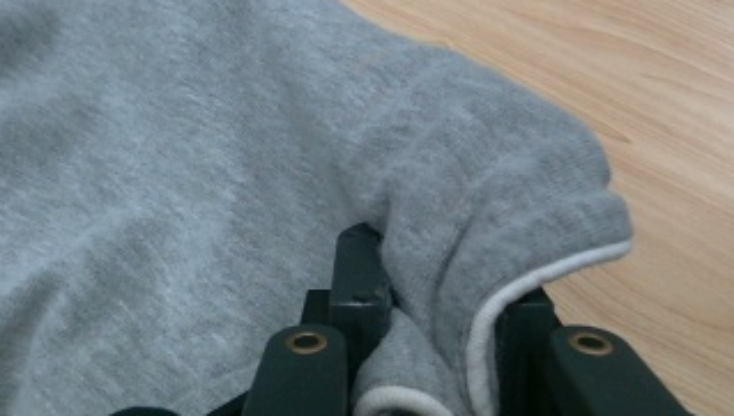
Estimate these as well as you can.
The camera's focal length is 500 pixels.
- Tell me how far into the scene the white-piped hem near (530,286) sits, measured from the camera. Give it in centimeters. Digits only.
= 7.7
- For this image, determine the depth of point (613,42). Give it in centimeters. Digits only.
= 26.7
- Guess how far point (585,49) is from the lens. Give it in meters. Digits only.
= 0.263
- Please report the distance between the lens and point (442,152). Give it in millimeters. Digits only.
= 90
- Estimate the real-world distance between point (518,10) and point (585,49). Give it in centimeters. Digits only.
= 4.2
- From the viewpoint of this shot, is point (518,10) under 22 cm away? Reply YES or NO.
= NO
